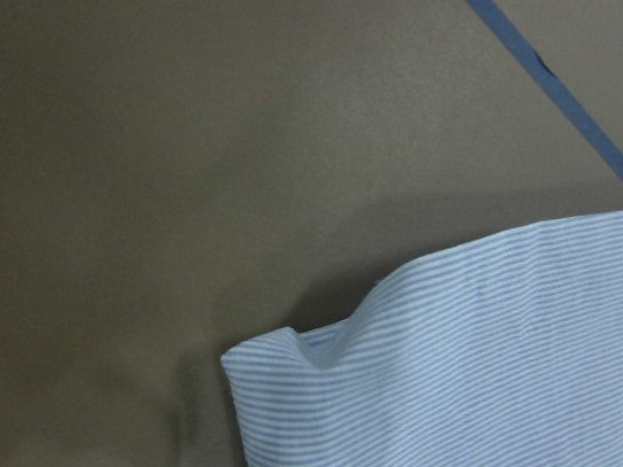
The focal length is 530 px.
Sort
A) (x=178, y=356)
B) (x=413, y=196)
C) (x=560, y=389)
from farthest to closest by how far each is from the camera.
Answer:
(x=560, y=389) → (x=413, y=196) → (x=178, y=356)

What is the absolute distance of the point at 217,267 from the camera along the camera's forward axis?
0.17 metres

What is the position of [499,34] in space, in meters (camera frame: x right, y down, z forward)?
(0.075, -0.079, 0.218)

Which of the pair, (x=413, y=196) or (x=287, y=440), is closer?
(x=287, y=440)

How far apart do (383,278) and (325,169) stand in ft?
0.15

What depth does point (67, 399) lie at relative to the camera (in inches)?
5.88

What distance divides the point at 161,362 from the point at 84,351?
2.2 cm

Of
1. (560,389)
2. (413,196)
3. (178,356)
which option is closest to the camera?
(178,356)

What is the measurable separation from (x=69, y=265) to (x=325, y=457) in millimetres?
97

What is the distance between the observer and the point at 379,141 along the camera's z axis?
7.66 inches

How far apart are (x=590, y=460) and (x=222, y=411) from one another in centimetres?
16.3

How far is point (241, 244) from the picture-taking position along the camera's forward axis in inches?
6.76

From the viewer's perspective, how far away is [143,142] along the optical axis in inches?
6.23

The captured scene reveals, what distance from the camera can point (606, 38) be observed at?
241 mm

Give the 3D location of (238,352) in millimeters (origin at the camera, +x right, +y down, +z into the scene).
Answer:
(-22, 36, 158)

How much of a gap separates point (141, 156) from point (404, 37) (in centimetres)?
10.6

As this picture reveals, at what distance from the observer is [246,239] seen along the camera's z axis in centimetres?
17.2

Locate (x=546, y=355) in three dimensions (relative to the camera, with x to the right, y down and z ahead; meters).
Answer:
(0.095, 0.049, 0.218)

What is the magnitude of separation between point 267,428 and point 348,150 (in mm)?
96

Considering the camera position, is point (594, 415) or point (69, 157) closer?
point (69, 157)

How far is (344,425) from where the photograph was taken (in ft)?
0.55

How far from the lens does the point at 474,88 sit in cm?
21.3

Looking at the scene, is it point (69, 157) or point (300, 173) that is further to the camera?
point (300, 173)
